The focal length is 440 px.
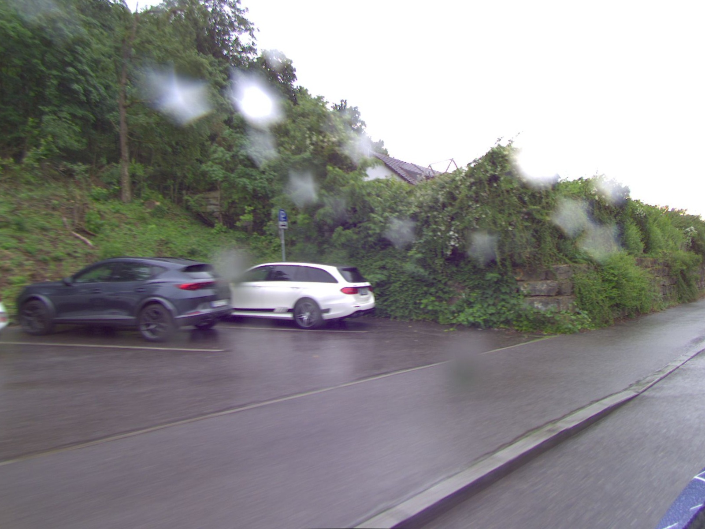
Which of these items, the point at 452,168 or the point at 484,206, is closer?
the point at 484,206

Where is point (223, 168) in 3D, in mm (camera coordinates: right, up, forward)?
(-6010, 4323, 20440)

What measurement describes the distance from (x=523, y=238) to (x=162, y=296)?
7926 millimetres

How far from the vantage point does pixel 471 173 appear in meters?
11.8

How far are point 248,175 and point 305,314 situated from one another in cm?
1088

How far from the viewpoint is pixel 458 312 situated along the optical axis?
11118mm

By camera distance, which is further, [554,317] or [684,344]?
[554,317]

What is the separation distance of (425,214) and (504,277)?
2.76 metres

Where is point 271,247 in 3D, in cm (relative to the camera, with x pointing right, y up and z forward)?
(-340, 69, 1835)

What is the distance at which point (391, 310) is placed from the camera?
12.0 metres

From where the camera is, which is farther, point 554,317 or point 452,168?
point 452,168

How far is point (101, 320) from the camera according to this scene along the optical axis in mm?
8378

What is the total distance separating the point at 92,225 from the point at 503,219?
553 inches

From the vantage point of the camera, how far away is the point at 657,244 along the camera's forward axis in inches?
724

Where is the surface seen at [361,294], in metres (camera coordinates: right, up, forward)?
(0.21, -0.66, 10.02)

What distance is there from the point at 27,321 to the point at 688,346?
41.5ft

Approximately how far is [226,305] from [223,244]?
9.65 m

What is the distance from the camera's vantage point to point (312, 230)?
14.7 m

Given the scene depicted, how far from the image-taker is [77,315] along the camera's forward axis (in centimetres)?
841

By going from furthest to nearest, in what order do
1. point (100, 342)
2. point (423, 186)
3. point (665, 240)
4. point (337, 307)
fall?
point (665, 240), point (423, 186), point (337, 307), point (100, 342)

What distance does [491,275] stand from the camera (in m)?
10.6

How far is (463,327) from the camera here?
10226 mm

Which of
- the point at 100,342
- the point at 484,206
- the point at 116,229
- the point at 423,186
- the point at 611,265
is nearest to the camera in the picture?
the point at 100,342
